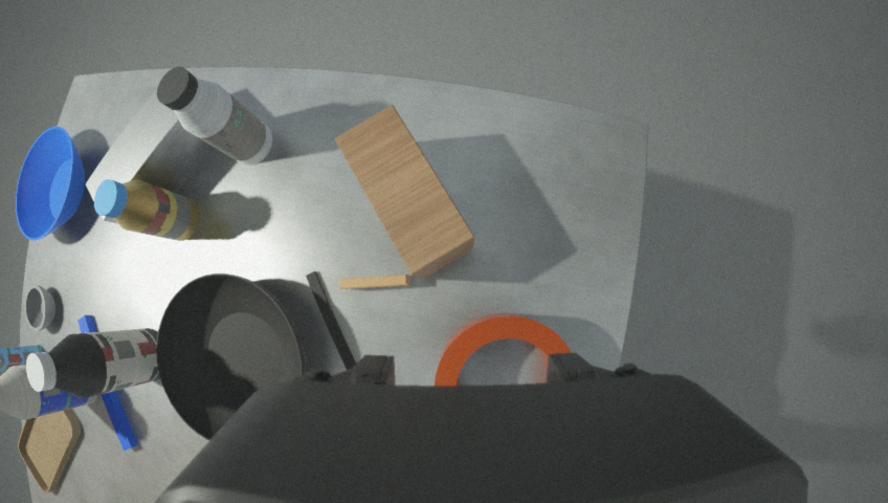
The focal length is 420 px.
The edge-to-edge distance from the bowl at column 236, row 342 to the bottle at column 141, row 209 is 0.056 meters.
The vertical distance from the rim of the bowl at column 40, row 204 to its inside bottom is 0.044 meters.
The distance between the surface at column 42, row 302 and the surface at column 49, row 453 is 0.217 meters.
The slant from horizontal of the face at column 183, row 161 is 90°.
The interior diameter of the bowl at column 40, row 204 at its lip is 0.138 meters.
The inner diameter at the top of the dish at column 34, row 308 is 0.050 meters.
